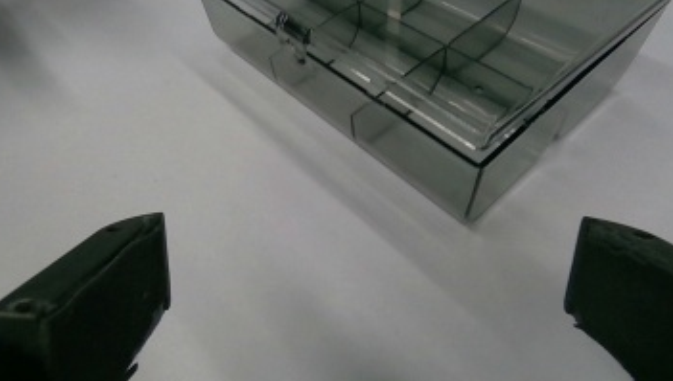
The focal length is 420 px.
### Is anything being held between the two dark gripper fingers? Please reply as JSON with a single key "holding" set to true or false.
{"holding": false}

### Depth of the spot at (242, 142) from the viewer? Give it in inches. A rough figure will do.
Estimated at 8 in.

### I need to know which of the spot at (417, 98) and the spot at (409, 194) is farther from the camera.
The spot at (409, 194), it's more distant.

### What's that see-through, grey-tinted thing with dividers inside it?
A plastic compartment box

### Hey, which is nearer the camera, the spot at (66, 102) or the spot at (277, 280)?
The spot at (277, 280), I think.

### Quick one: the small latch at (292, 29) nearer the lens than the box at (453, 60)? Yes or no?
Yes.

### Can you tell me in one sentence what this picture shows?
A smoky, see-through plastic box with compartments sits on a plain white surface, with two dark gripper fingers reaching in from the lower left and right.

